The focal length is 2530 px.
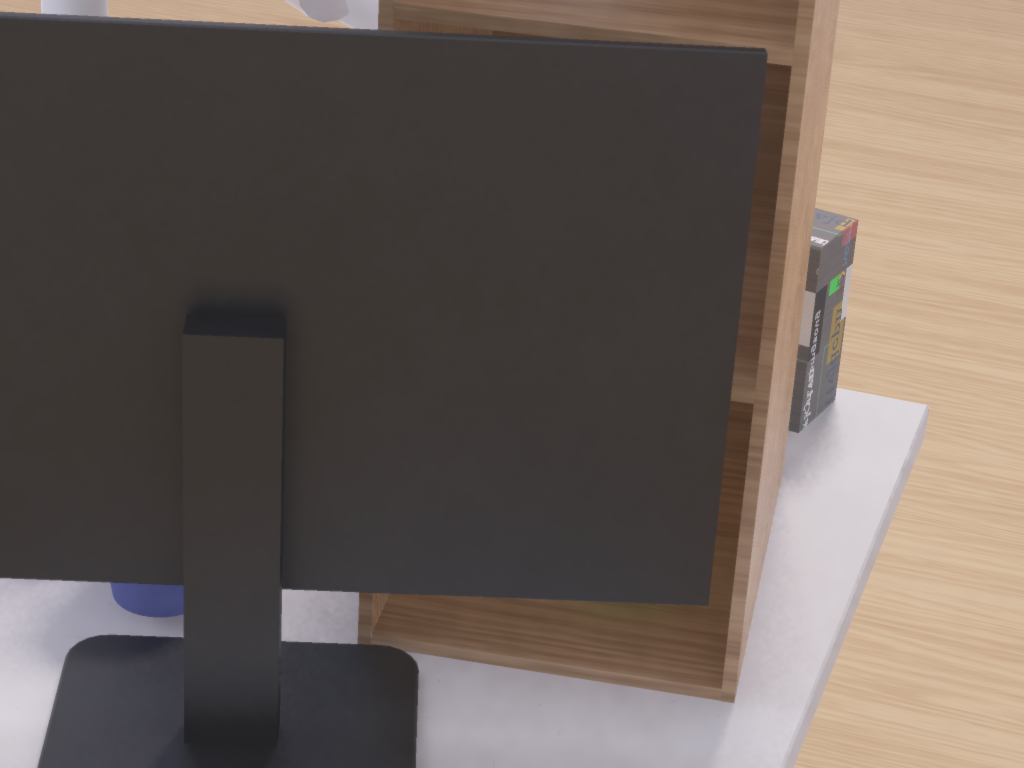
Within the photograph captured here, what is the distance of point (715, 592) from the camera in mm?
1685

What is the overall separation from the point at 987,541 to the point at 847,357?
1.617ft

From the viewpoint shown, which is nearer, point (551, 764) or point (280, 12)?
point (551, 764)

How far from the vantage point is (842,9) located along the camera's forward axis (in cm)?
479.2

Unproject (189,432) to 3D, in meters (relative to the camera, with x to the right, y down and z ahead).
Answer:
(-0.179, 0.027, 1.403)

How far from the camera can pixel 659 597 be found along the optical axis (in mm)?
1488

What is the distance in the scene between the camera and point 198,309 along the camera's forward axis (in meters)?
1.40

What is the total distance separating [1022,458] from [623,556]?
186.0 cm

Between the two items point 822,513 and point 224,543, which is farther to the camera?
point 822,513

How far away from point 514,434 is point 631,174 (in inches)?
6.73

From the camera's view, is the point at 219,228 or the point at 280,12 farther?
the point at 280,12

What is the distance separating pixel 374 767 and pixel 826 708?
51.17 inches

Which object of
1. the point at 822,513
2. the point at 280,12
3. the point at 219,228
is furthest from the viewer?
the point at 280,12

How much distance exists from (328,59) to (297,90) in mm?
24

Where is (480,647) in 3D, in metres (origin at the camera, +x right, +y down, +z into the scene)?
(-0.020, 0.168, 1.610)

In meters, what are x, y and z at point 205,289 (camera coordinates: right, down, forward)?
(-0.168, -0.052, 1.392)

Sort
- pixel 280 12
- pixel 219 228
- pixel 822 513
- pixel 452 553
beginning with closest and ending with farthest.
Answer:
1. pixel 219 228
2. pixel 452 553
3. pixel 822 513
4. pixel 280 12

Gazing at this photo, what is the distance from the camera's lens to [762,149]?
1749 mm

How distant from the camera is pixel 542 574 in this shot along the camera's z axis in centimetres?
148.0

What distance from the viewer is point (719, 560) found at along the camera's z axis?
1.72 metres

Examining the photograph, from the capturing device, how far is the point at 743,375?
150.4 centimetres

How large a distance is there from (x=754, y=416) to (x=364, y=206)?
279mm

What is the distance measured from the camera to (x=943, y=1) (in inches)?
191.68
